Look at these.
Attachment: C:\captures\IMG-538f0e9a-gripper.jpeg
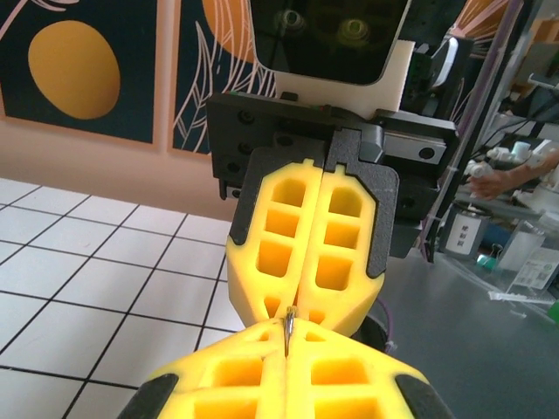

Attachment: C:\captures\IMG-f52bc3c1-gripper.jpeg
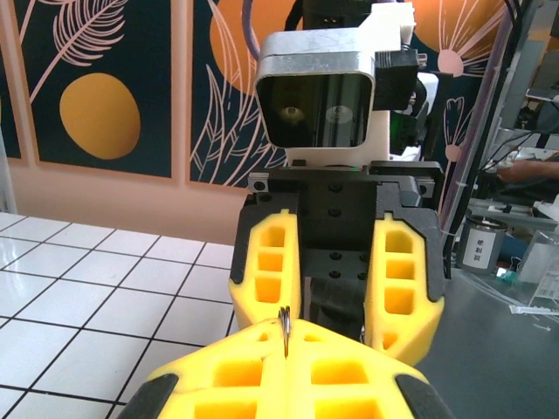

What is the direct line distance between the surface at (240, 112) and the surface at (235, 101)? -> Roughly 0.9 inches.
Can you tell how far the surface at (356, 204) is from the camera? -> Around 6.6 inches.
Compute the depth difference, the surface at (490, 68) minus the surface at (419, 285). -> By about 19.4 inches.
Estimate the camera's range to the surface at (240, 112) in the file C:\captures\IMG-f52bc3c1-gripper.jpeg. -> It's about 27.7 inches away.
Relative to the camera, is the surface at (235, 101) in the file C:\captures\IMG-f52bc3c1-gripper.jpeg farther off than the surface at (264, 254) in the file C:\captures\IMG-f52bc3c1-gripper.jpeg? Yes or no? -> Yes.
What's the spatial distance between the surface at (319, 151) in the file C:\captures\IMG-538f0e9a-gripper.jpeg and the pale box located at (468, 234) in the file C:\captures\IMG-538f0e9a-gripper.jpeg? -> I'd say 28.2 inches.
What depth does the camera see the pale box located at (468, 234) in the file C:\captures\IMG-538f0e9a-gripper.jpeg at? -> About 28.5 inches from the camera.
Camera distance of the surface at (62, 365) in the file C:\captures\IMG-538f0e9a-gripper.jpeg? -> Roughly 14.5 inches from the viewpoint.
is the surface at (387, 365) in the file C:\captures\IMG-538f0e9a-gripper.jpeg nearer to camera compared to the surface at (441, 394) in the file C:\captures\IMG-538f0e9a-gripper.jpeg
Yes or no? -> Yes.
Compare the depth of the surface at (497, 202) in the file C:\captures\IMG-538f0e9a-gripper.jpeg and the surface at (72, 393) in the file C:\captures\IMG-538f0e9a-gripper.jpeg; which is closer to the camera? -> Pretty sure it's the surface at (72, 393) in the file C:\captures\IMG-538f0e9a-gripper.jpeg.
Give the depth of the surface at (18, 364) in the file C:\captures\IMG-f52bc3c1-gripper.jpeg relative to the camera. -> Roughly 16.2 inches from the viewpoint.
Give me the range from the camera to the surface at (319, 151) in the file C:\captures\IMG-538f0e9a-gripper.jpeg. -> The surface at (319, 151) in the file C:\captures\IMG-538f0e9a-gripper.jpeg sits about 4.9 inches away.
